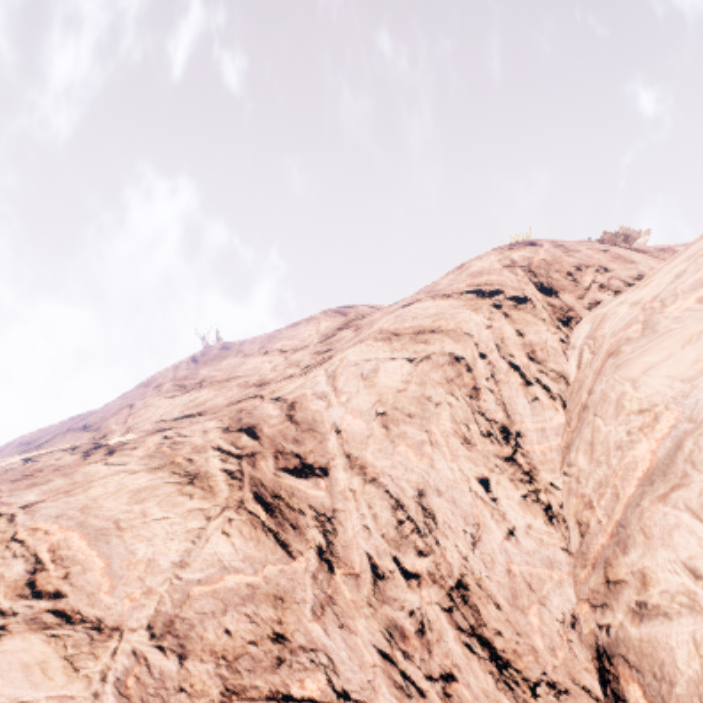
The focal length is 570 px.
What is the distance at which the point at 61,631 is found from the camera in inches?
63.8

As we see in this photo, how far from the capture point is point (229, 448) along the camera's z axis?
10.8 feet

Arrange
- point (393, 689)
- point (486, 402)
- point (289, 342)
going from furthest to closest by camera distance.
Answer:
point (289, 342), point (486, 402), point (393, 689)

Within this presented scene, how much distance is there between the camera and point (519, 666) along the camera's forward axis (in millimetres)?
2094

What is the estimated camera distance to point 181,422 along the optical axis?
15.3 feet

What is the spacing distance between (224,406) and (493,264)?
9.40ft

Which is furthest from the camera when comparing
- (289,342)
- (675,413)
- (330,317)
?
(330,317)

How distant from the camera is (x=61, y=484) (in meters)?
2.94

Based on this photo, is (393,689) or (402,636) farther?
(402,636)

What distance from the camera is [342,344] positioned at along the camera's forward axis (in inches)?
227

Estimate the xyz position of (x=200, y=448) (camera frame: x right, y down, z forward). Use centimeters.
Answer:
(-87, 58, 333)

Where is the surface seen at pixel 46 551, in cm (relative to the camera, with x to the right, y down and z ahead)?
(-114, 76, 213)

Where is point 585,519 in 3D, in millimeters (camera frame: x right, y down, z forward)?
(1164, 839, 2650)

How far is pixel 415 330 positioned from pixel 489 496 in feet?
6.35

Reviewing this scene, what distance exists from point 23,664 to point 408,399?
266 centimetres

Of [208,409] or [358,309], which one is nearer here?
[208,409]

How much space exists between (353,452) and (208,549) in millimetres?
1221

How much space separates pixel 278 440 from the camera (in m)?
3.42

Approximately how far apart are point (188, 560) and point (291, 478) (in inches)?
37.1

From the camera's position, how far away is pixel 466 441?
3.37m

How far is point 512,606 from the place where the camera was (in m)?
2.40

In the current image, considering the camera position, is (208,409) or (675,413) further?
(208,409)

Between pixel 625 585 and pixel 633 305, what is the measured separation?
1.95 meters
